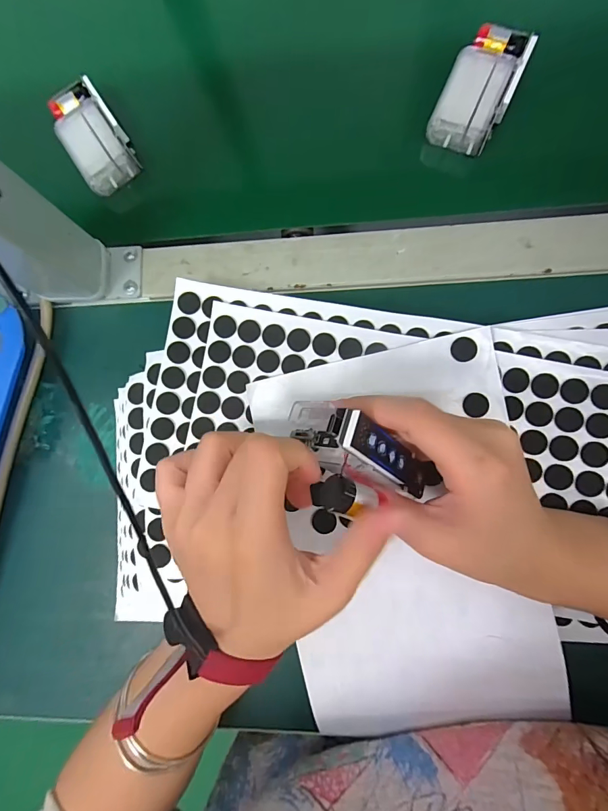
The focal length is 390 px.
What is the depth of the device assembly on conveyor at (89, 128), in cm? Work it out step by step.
Edges: (60, 91), (124, 185)
Physical size: about 8.5 cm
Size in pixels = sqrt((124 - 60)^2 + (185 - 91)^2) = 114 px
Distance = focal length * physical size / size in pixels = 390 * 8.5 / 114 = 29.1 cm
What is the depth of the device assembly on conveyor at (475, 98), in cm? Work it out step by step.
Edges: (507, 27), (452, 151)
Physical size: about 9.1 cm
Size in pixels = sqrt((507 - 452)^2 + (151 - 27)^2) = 136 px
Distance = focal length * physical size / size in pixels = 390 * 9.1 / 136 = 26.1 cm
